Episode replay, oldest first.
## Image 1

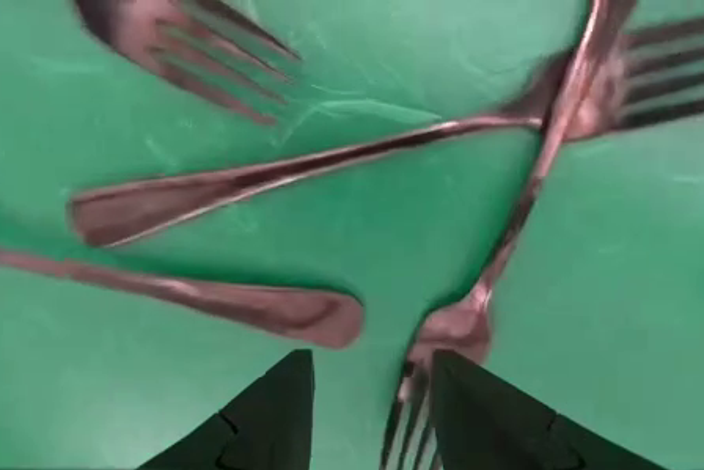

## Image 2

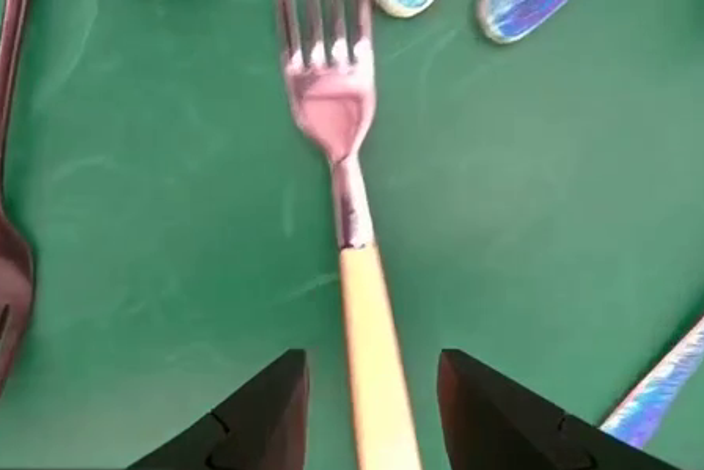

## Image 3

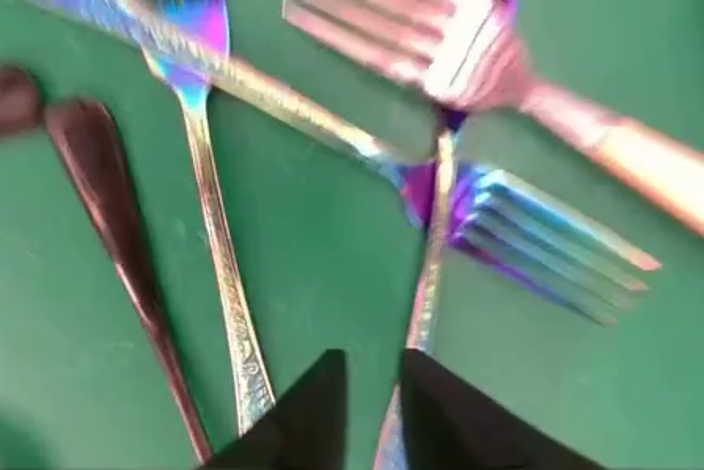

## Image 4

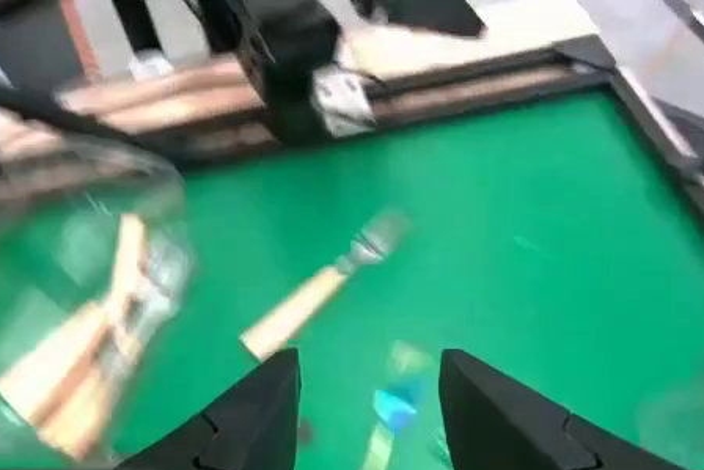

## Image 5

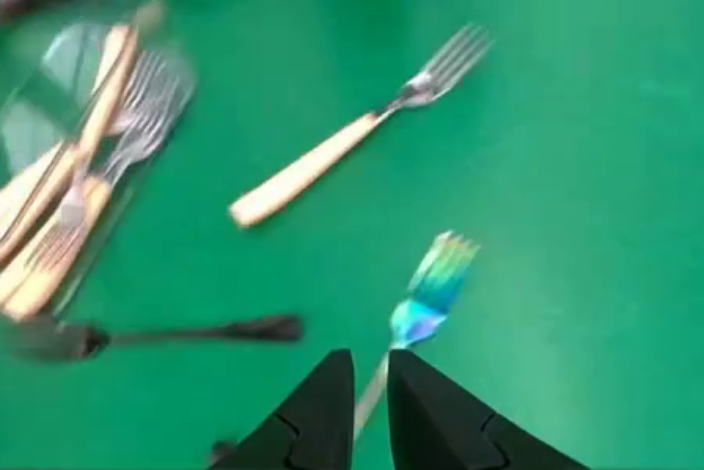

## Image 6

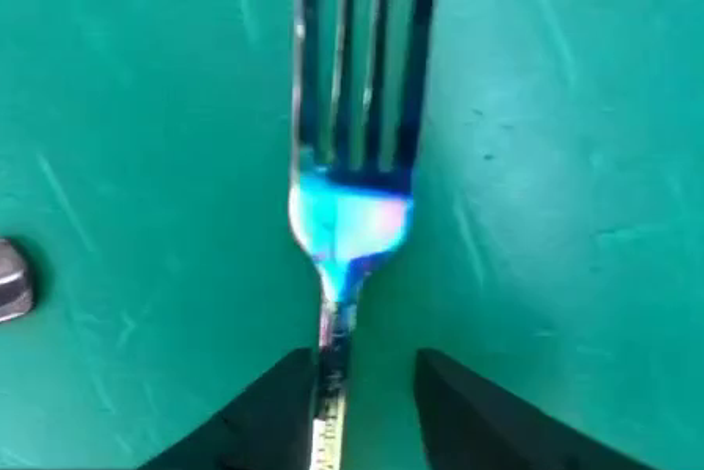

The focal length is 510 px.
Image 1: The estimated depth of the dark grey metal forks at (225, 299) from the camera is 6.9 inches.
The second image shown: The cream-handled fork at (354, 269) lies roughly 1.9 inches from the fingertips.
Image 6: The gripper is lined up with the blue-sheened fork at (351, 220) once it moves 0.2 inches to the left and 1.4 inches up.
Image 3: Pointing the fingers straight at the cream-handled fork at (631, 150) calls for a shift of 3.2 inches to the right and 1.6 inches up.
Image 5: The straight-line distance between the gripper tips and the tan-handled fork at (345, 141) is 10.5 inches.
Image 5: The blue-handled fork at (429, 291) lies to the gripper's right.
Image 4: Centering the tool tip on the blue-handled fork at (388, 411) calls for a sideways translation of 2.0 inches to the right.
